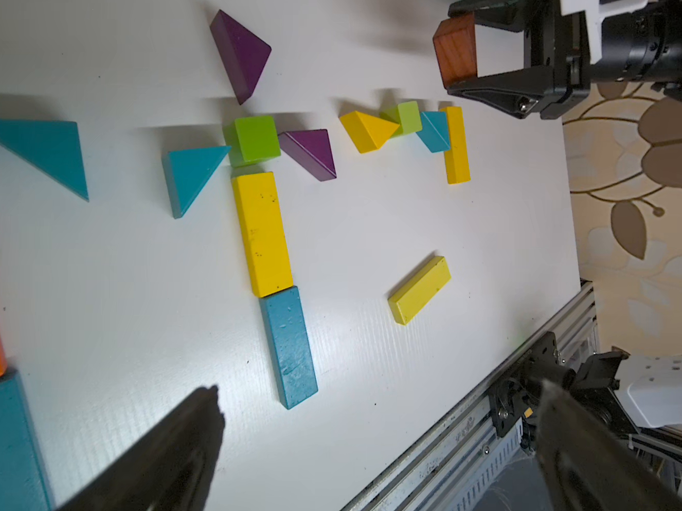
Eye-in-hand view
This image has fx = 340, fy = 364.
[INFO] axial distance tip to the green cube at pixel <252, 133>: 187 mm
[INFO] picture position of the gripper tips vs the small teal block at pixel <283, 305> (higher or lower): lower
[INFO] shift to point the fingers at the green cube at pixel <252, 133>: left 93 mm, then up 21 mm
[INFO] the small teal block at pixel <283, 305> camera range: 279 mm
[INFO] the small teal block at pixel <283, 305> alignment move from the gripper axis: left 78 mm, then down 102 mm
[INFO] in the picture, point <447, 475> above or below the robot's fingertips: below
